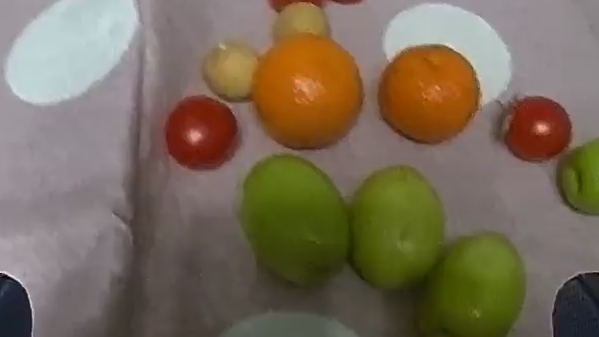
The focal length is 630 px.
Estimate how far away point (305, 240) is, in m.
0.207
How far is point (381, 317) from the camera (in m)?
0.216
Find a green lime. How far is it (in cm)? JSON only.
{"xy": [296, 219], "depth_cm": 21.0}
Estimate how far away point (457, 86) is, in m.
0.255
